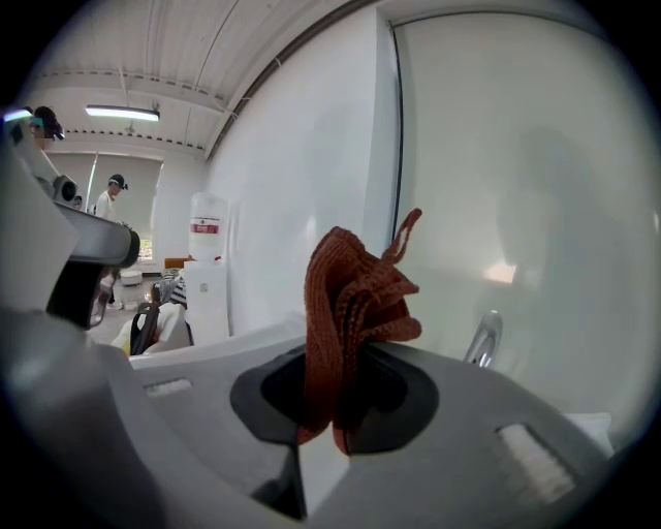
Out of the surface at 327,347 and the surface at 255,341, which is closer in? The surface at 327,347.
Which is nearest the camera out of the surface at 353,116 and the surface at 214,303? The surface at 353,116.
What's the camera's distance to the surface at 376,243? 17.1 inches.
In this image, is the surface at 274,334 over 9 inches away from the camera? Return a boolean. True
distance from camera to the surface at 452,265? 14.2 inches.
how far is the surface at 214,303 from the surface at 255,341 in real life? 29.9 inches.
